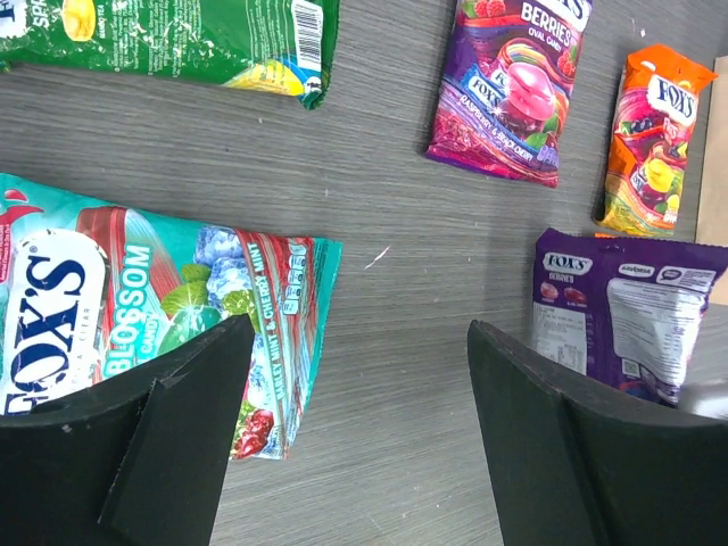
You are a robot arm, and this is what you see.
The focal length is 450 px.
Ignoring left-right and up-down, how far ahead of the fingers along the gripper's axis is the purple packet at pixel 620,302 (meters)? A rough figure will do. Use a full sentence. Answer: Ignoring sideways offset, the purple packet at pixel 620,302 is ahead of the fingertips along the gripper's pointing direction by 0.10 meters.
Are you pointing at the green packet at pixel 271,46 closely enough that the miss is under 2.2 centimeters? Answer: no
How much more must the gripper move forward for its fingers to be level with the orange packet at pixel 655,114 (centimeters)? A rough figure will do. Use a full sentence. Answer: Depth-wise, along the approach, the orange packet at pixel 655,114 lies in front of the fingers by 29 centimeters.
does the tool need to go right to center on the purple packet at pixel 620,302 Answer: yes
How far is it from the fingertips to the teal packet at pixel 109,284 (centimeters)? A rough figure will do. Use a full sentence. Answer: The teal packet at pixel 109,284 lies roughly 12 centimeters from the fingertips.
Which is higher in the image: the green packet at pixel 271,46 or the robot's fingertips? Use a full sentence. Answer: In the image, the green packet at pixel 271,46 appears higher than the robot's fingertips.
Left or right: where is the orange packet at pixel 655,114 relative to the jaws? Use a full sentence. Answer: From the hand's current position, the orange packet at pixel 655,114 is to the right.
